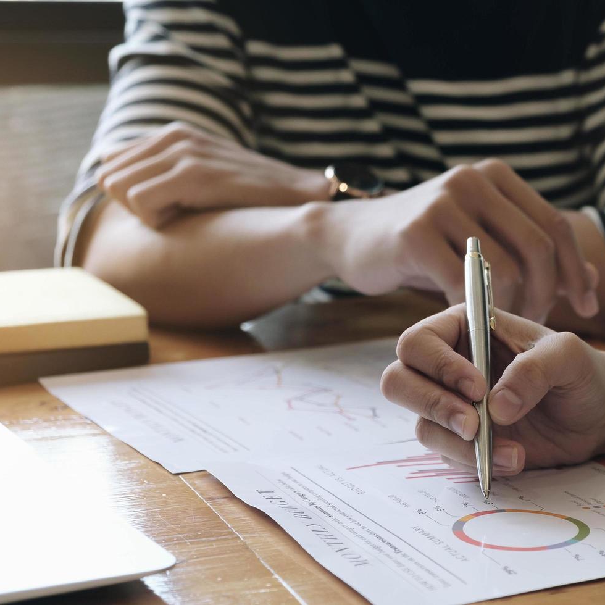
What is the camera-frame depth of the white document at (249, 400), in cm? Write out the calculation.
Edge pixels: (41, 383), (396, 341)
True span parallel to the image plane ≈ 20.7 cm
Span in pixels = √((396 − 41)² + (383 − 341)²) = 357 px
Focal length ≈ 2210 px
Distance = focal length × true span ÷ span in pixels = 2210 × 20.7 ÷ 357 = 128.1 cm
